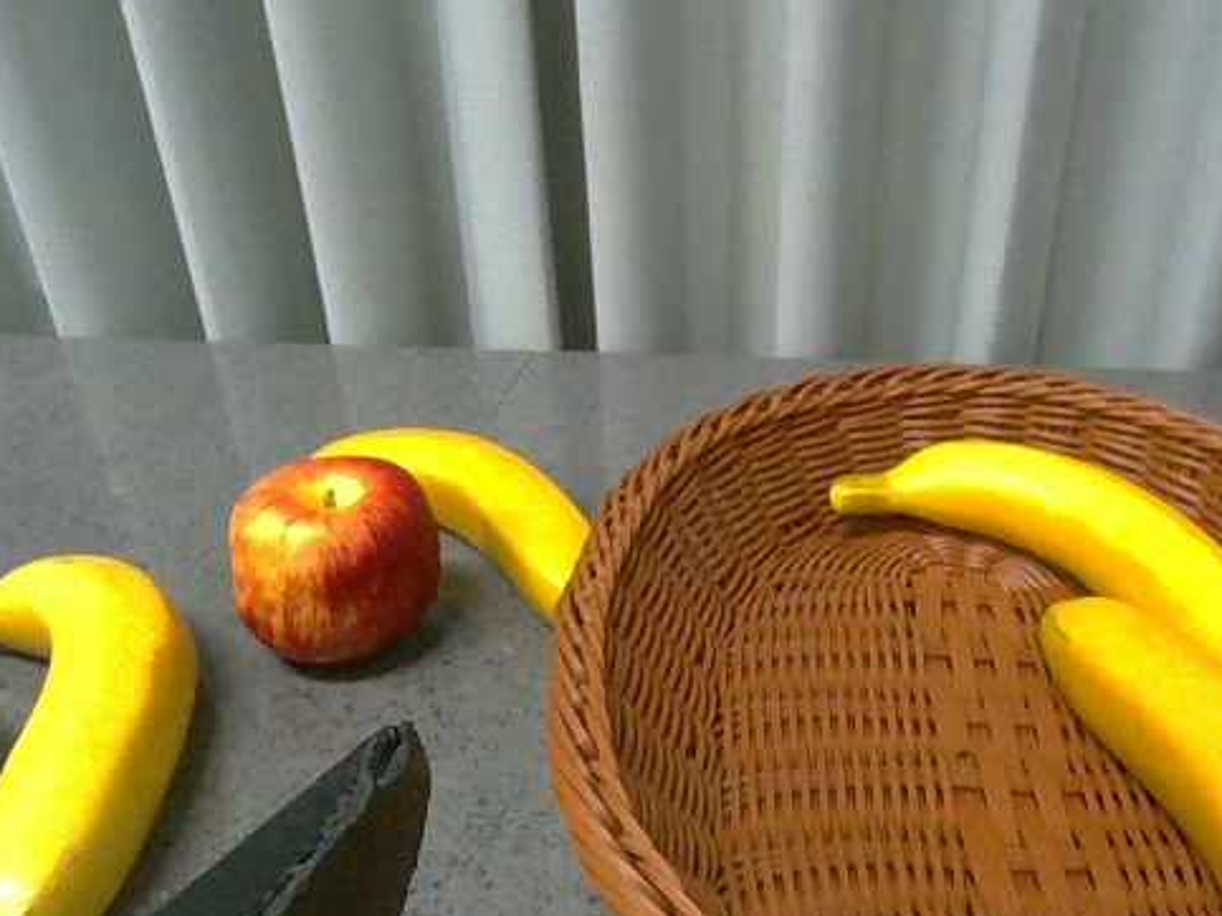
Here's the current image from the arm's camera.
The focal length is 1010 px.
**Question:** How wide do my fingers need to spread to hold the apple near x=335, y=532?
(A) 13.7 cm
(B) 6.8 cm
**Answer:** B

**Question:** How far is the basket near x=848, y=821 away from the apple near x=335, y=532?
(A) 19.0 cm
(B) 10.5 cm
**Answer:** A

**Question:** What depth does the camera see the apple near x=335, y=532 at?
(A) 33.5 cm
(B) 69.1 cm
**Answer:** A

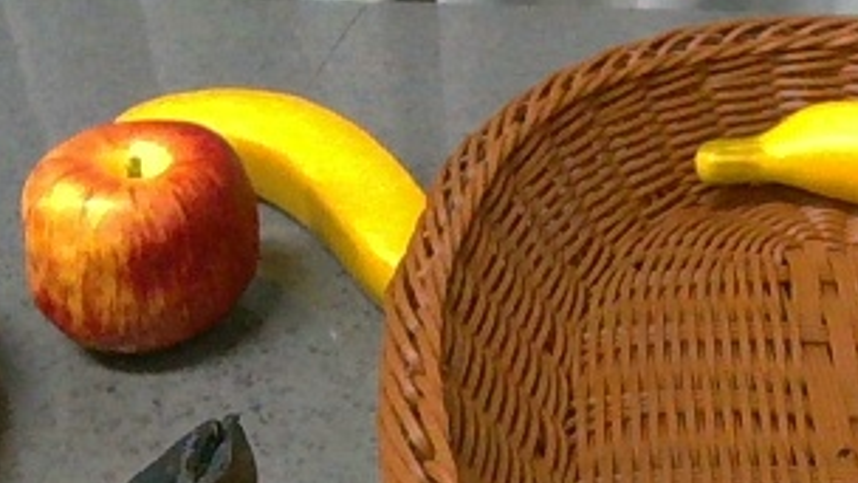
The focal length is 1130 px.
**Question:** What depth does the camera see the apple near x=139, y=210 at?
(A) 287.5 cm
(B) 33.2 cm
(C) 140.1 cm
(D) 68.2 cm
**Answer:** B

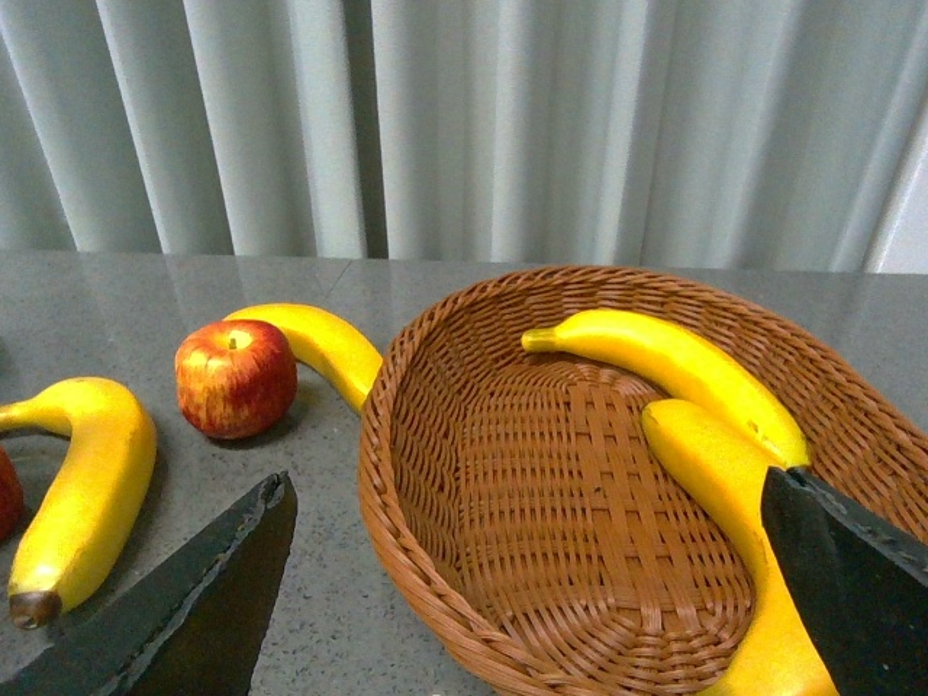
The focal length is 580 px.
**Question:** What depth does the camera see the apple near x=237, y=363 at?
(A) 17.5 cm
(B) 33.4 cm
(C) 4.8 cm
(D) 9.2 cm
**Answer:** B

